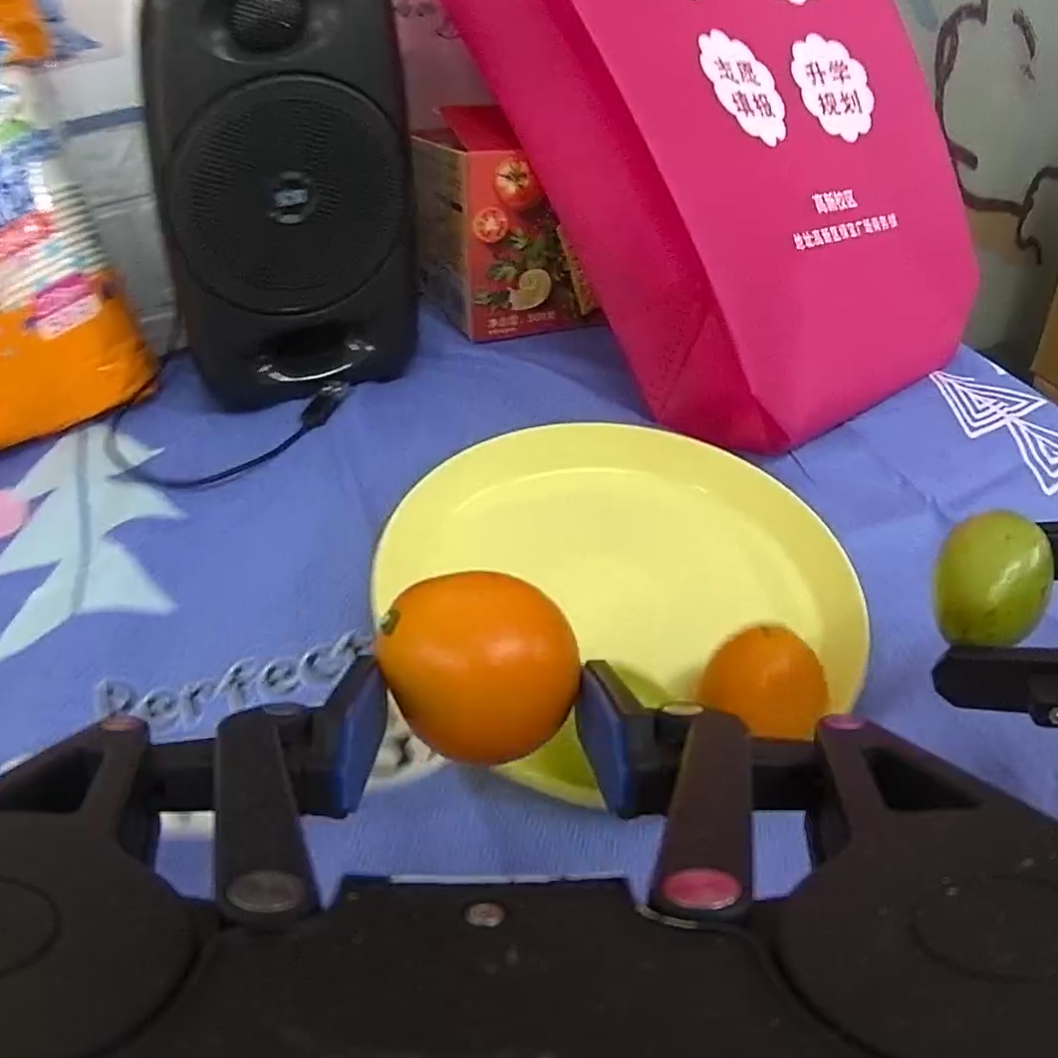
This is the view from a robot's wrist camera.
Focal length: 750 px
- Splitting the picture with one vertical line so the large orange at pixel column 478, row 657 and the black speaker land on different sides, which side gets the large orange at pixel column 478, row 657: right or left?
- right
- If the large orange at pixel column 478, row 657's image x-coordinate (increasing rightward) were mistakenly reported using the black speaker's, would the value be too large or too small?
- too small
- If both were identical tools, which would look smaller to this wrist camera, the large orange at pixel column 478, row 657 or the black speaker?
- the black speaker
